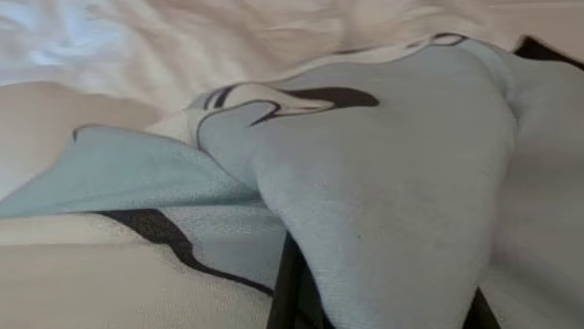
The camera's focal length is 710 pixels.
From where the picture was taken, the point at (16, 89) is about 96.3 centimetres away.
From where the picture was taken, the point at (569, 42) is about 126.4 centimetres away.
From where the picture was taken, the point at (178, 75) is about 107.6 centimetres away.
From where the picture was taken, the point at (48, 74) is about 116.6 centimetres away.
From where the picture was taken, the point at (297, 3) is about 150.2 centimetres away.
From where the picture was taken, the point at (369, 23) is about 145.0 centimetres away.
